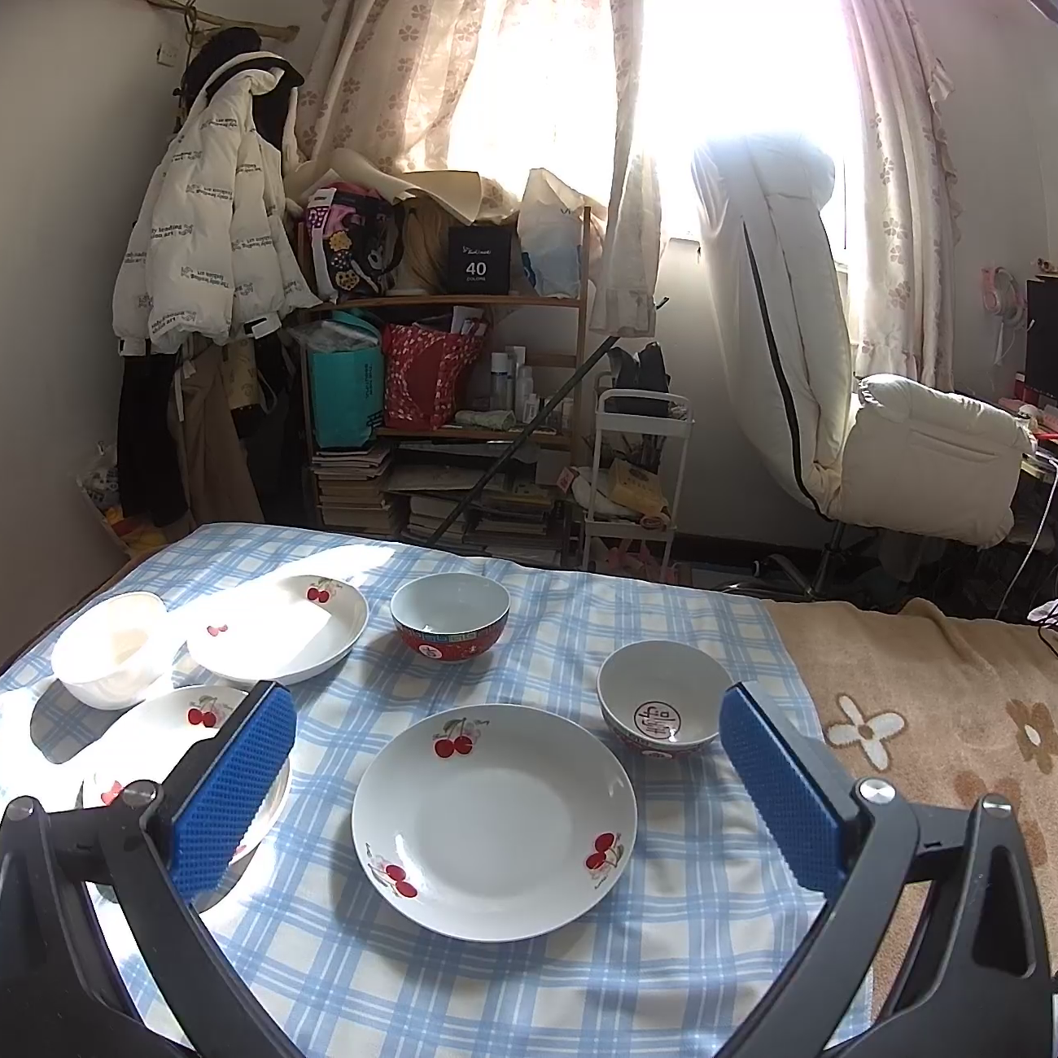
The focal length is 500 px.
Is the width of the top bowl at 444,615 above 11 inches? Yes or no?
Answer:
no
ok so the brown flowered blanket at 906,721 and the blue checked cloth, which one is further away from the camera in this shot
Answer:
the brown flowered blanket
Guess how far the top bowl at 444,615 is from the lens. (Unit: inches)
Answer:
19.7 inches
